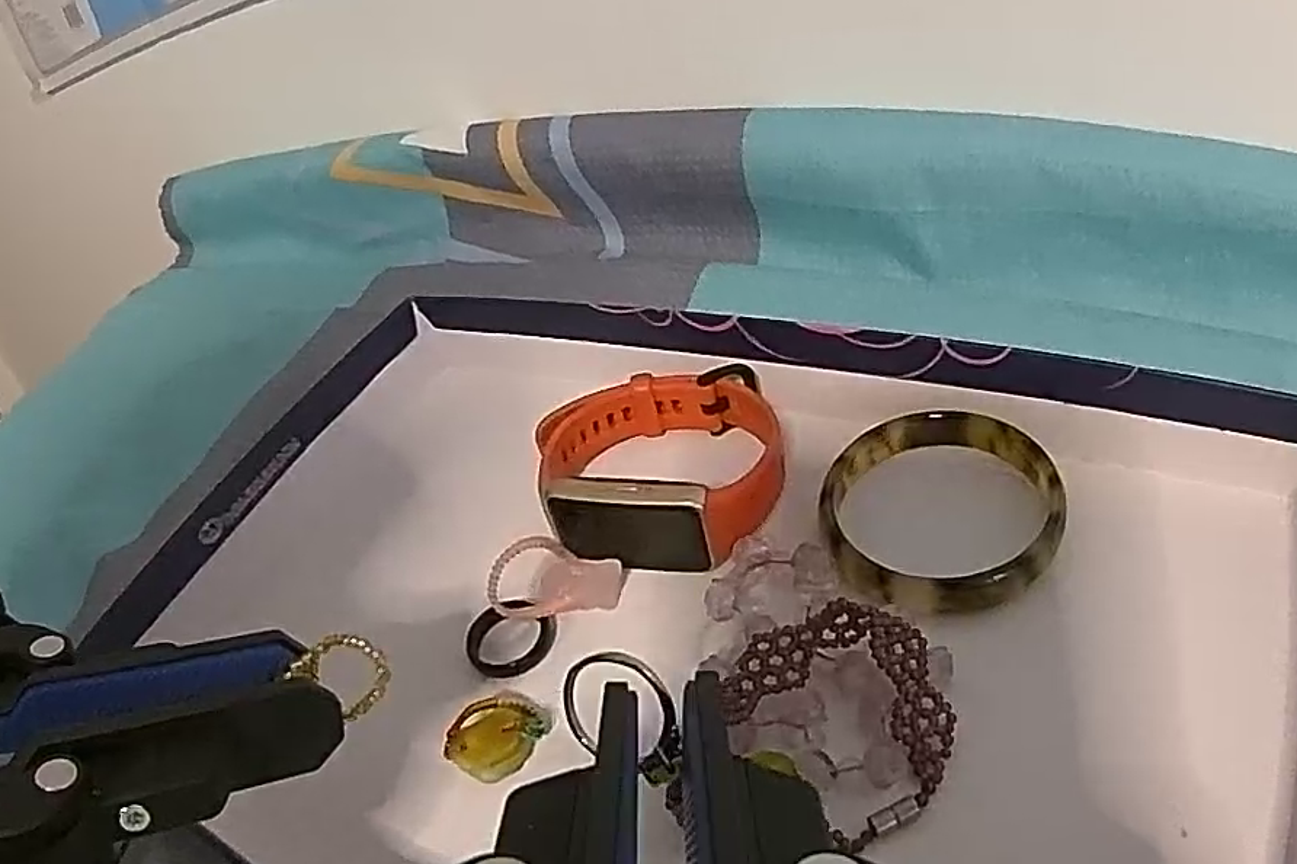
Q: Width across the orange-strapped watch, please.
A: Approximately 0.060 m
Q: Estimate the camera's range to the orange-strapped watch.
A: Approximately 0.214 m
Q: how far is it the orange-strapped watch seen at (643, 522) to the yellow charm seen at (498, 732)
A: Approximately 0.061 m
